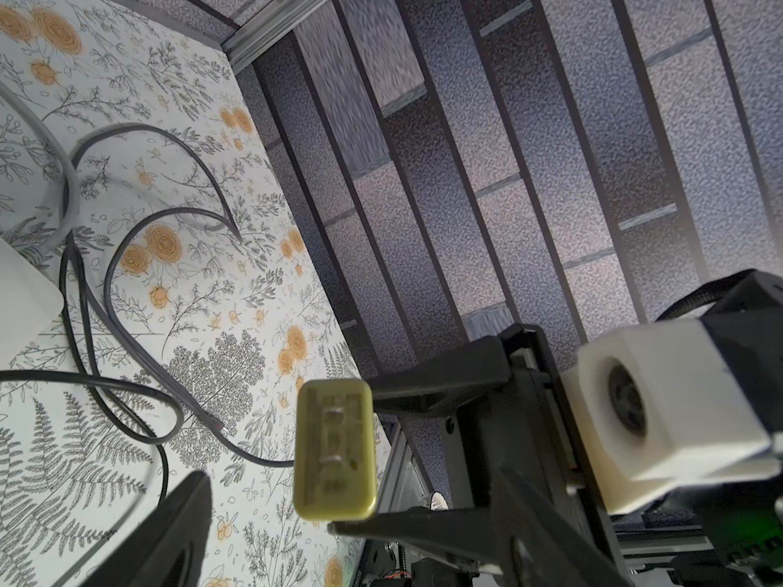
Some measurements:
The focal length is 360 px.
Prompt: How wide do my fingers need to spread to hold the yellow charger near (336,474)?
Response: roughly 2.6 cm

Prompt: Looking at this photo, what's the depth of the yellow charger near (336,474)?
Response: roughly 11.6 cm

